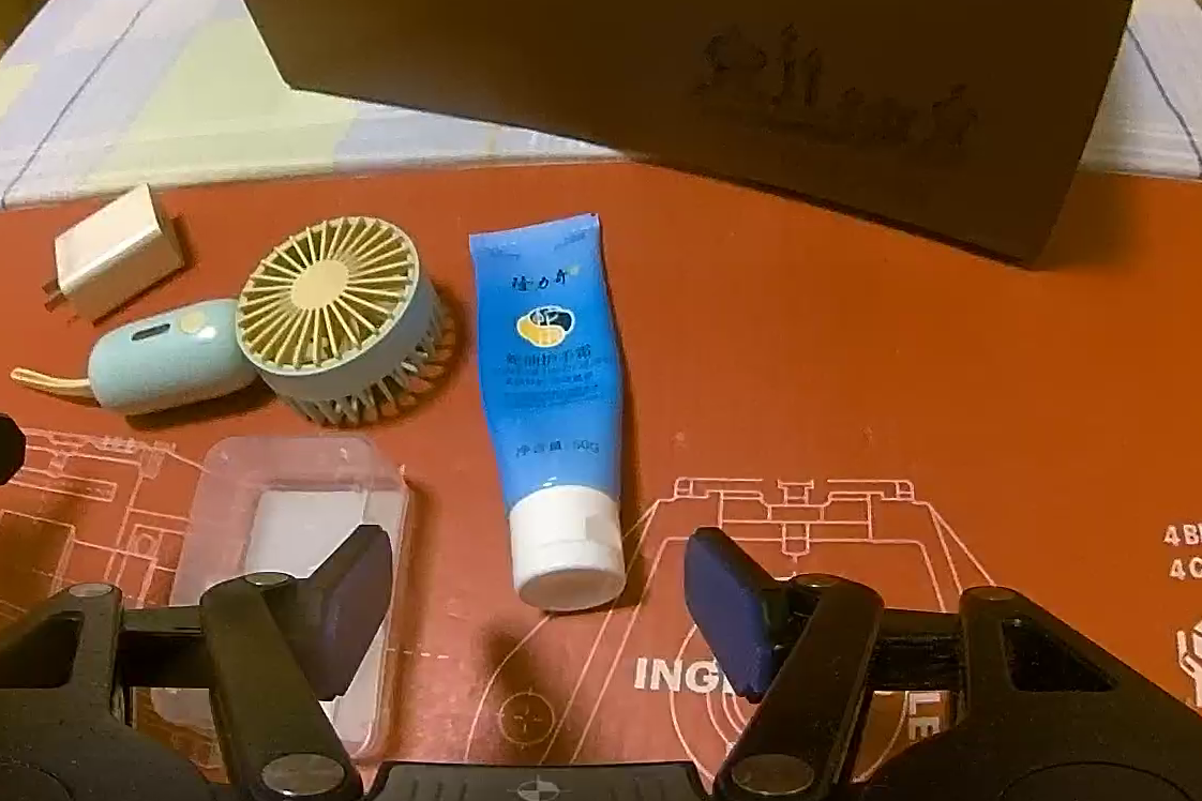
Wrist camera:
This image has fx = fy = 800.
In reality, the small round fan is 5.8 centimeters wide.
